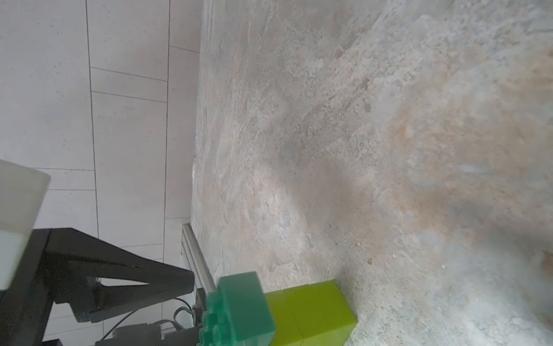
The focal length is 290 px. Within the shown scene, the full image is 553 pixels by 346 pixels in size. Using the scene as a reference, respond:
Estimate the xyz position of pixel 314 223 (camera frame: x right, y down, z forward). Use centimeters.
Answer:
(2.9, 3.6, 21.7)

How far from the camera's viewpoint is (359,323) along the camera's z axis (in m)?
0.169

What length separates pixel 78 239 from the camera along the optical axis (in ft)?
0.661

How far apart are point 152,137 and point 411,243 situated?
2.049 ft

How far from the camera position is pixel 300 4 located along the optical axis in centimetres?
24.1

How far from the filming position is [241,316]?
0.161 metres

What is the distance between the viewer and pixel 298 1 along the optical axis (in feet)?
0.802

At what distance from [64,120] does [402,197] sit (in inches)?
25.50

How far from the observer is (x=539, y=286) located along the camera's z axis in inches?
3.39

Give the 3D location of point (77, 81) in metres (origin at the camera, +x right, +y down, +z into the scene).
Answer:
(-0.347, -0.148, 0.596)

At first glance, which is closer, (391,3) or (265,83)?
(391,3)

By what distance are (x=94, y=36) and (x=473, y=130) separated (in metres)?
0.647

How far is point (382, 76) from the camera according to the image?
0.517 ft

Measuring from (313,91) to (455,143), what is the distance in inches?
4.84

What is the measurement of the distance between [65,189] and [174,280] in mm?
528

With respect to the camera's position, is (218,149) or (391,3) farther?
(218,149)

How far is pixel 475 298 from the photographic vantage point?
0.347ft

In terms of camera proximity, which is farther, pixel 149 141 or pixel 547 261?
pixel 149 141

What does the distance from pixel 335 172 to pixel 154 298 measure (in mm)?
160

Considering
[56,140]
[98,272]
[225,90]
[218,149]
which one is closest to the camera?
[98,272]

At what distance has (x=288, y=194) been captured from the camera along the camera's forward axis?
25.6cm

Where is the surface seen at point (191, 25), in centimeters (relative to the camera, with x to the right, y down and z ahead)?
(-15.9, -26.6, 62.9)

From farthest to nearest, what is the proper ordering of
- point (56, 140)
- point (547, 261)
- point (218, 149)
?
point (56, 140), point (218, 149), point (547, 261)
